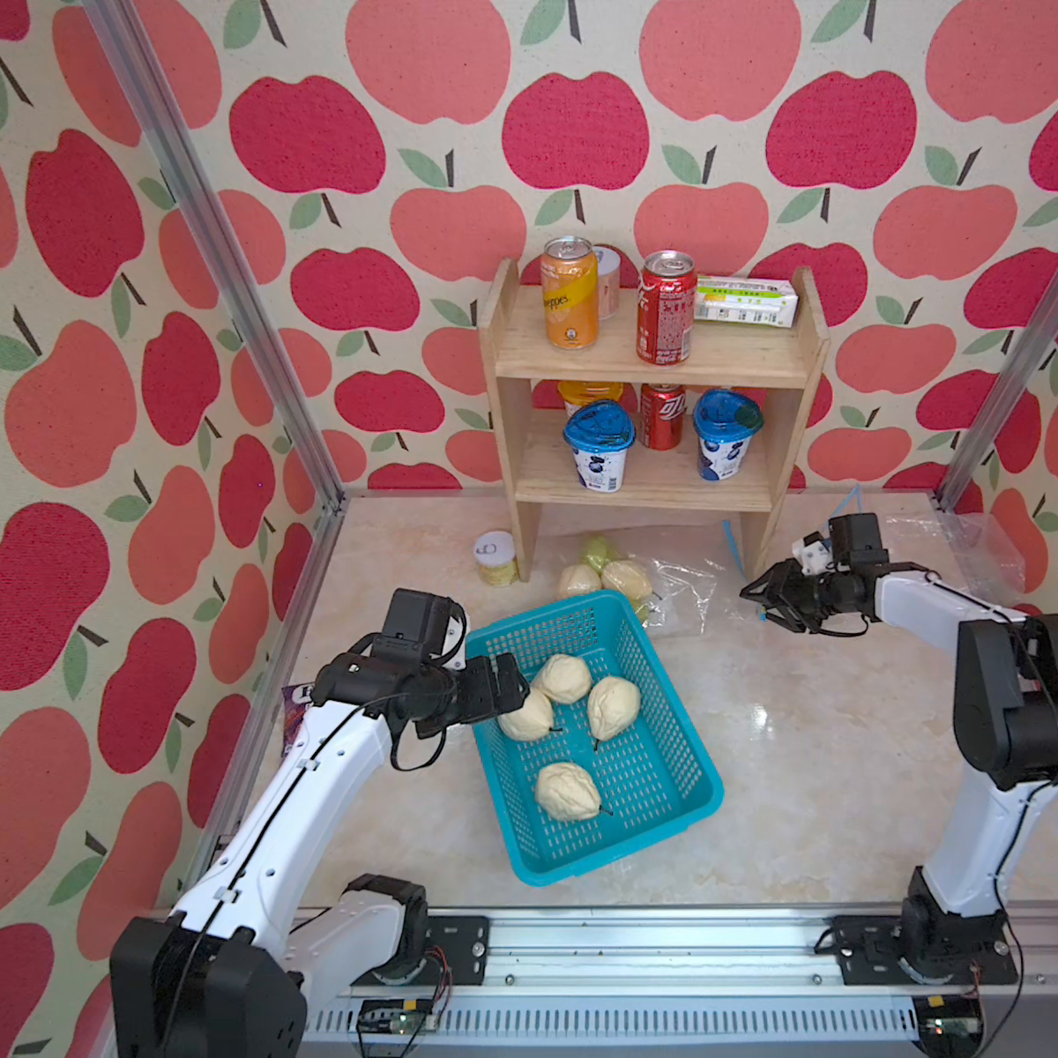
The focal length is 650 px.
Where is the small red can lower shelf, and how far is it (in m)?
(660, 408), 0.922 m
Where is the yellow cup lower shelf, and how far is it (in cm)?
(574, 395), 93.2 cm
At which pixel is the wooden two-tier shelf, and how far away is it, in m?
(665, 482), 0.955 m
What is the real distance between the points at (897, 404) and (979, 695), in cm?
72.7
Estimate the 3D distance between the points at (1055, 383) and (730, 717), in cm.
70.8
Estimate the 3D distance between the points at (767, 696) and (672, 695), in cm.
19.3
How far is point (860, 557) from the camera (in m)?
0.816
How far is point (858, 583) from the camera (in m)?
0.764
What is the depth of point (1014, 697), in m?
0.529
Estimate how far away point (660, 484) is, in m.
0.951
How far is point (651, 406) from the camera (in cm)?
92.4
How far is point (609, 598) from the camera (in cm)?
95.3
